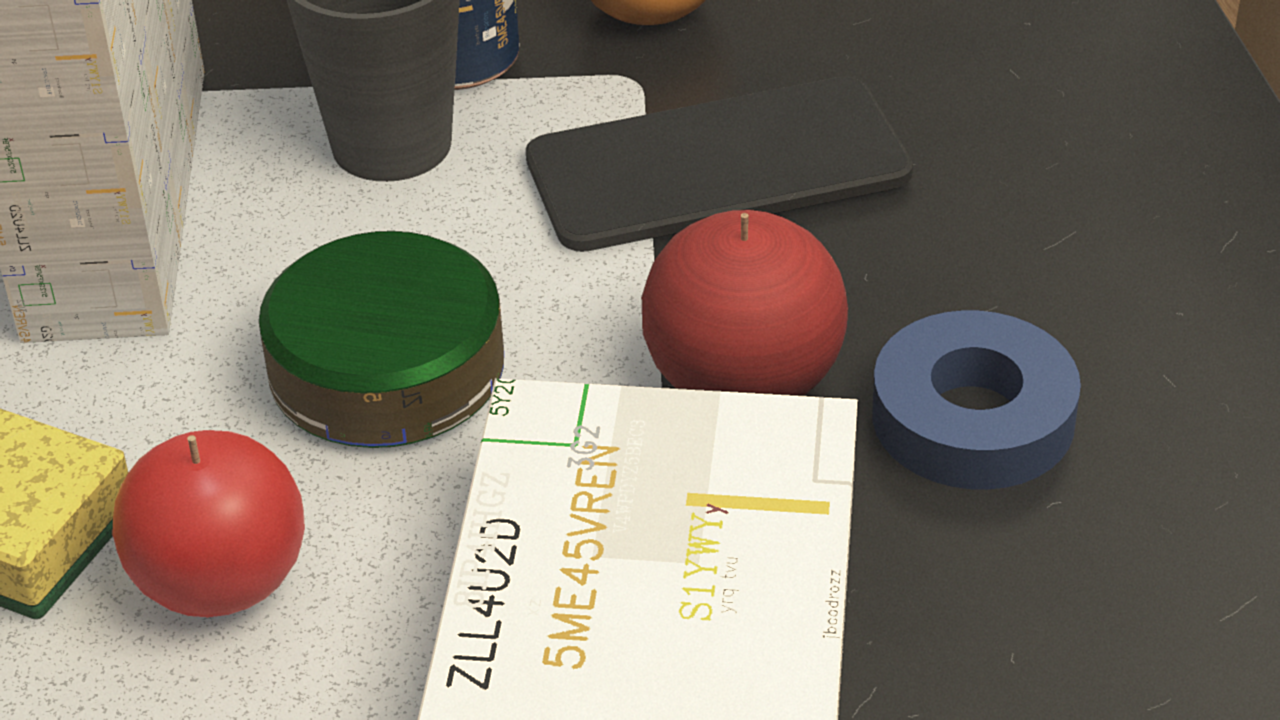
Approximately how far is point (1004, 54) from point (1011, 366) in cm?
21.1

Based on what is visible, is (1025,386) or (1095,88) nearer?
(1025,386)

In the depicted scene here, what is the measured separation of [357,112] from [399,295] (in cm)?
10.9

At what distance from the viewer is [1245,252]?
91.1 centimetres

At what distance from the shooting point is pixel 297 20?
35.74 inches

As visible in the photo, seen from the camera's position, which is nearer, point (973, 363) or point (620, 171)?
point (973, 363)

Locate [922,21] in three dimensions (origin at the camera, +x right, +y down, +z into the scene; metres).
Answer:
(0.121, -0.144, 1.028)

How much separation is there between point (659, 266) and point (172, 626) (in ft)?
0.668

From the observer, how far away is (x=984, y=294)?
2.942 feet

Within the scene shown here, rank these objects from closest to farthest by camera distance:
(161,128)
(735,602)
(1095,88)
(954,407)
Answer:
(735,602) < (954,407) < (161,128) < (1095,88)

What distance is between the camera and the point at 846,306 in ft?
2.738

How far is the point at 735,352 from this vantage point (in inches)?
31.87

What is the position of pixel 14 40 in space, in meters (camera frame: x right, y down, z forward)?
(-0.207, -0.106, 0.797)

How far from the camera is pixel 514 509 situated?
0.758 m

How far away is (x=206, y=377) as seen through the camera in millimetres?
871

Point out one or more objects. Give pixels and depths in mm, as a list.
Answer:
- phone (715, 162): 944 mm

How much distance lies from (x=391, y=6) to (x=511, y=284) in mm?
134

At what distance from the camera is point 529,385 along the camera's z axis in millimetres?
799
